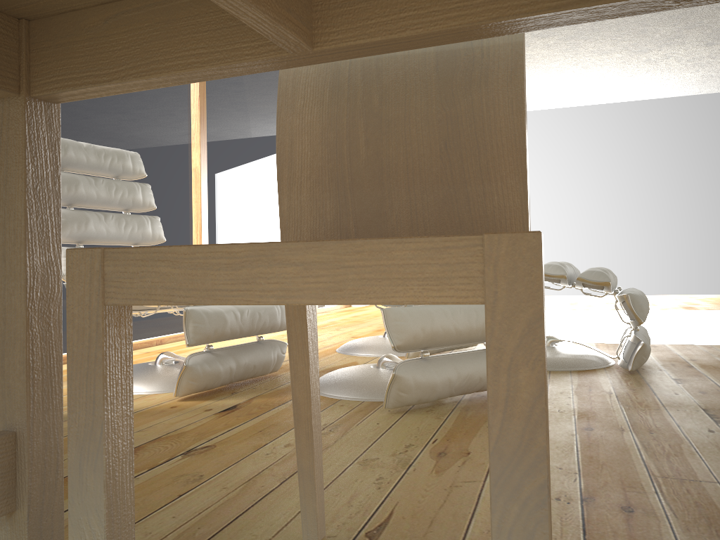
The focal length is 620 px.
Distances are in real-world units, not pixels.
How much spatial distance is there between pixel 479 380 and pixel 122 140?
241 centimetres

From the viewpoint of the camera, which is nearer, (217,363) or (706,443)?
(706,443)

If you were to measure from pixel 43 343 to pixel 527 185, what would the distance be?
0.63 metres

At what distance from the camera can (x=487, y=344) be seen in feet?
1.43

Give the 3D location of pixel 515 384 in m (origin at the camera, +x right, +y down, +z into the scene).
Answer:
(0.11, 0.09, 0.43)

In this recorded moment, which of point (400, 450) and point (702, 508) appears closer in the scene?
point (702, 508)

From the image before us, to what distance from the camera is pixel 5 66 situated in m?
0.72

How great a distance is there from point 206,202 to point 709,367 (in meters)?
3.00

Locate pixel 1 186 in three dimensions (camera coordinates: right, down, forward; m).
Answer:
(-0.43, -0.08, 0.75)

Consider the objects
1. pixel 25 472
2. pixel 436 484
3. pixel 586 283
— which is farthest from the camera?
pixel 586 283

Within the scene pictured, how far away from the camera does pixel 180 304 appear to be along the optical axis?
1.69ft

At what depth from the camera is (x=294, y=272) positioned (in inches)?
19.1

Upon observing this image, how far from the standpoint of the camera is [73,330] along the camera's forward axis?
0.55 meters

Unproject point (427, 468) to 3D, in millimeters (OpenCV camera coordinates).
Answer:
(138, 447, 1282)

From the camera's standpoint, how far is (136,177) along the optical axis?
111 inches

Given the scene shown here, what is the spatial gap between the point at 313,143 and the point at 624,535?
0.75 m

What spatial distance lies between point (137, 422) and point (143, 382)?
47 cm

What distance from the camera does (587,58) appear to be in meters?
6.18

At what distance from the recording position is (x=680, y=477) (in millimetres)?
1200

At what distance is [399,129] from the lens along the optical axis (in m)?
0.86

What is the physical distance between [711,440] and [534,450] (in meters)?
1.26

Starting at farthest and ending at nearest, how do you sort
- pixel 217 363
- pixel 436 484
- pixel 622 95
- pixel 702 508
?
pixel 622 95
pixel 217 363
pixel 436 484
pixel 702 508

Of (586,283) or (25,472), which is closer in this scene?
(25,472)
